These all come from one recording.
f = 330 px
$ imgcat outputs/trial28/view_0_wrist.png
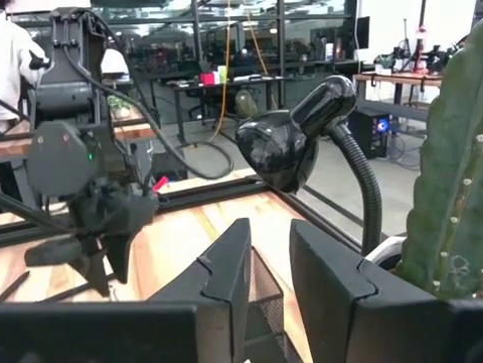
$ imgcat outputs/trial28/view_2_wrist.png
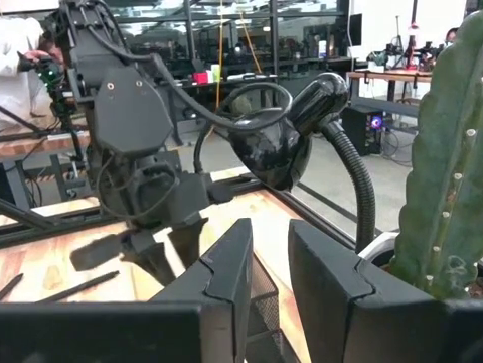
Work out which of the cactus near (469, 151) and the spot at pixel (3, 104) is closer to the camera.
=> the cactus near (469, 151)
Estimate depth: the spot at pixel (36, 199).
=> 169.0 centimetres
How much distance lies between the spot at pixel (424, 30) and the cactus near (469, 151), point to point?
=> 413.8 centimetres
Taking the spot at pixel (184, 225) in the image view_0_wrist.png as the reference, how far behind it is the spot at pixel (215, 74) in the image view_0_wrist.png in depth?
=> 296.5 centimetres
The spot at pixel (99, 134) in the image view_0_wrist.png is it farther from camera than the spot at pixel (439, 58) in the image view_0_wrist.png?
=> no
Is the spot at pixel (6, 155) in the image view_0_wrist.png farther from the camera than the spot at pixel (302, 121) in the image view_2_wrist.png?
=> yes
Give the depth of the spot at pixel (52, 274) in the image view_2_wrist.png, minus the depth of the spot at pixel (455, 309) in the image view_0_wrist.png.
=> 51.6 centimetres
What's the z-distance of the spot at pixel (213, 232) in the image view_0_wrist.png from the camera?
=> 65.7 centimetres
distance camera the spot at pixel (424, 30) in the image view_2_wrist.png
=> 353.8 centimetres
